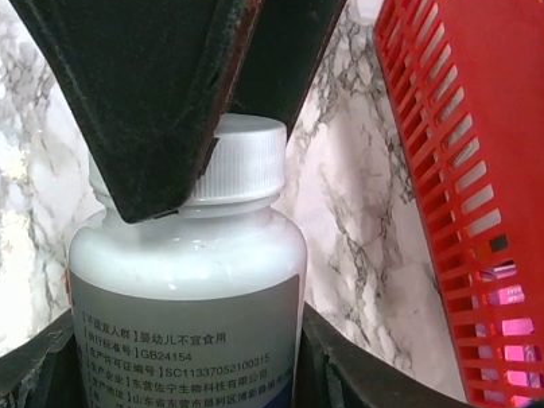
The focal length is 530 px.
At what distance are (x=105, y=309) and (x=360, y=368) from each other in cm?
4.7

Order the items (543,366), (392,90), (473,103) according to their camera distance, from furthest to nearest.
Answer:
(392,90) > (473,103) > (543,366)

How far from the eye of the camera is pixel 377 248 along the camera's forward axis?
16.18 inches

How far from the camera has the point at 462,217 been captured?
352 millimetres

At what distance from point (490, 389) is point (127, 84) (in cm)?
33.7

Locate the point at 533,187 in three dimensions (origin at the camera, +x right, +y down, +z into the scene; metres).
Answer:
(0.130, -0.007, 0.279)

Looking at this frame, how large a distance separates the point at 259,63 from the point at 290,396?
7.1 cm

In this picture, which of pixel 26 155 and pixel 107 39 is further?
pixel 26 155

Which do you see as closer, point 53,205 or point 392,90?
point 53,205

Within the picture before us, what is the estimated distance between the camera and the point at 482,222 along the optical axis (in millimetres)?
333

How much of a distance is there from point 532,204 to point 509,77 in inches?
2.58

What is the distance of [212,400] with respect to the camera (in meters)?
0.095

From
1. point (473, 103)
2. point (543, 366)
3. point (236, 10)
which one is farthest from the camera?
point (473, 103)

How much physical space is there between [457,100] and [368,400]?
0.992 ft

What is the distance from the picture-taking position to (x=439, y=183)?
1.274 feet

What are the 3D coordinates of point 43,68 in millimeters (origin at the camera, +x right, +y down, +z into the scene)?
(-179, -107, 404)

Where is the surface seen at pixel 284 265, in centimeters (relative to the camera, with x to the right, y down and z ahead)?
(0.2, 1.2, 9.9)

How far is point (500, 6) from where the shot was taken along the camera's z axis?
288 millimetres

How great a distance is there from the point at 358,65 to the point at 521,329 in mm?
249

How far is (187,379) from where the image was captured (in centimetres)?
9.2

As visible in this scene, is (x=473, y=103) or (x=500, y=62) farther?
(x=473, y=103)

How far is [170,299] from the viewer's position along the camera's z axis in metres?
0.088

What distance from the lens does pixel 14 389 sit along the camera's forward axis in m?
0.079
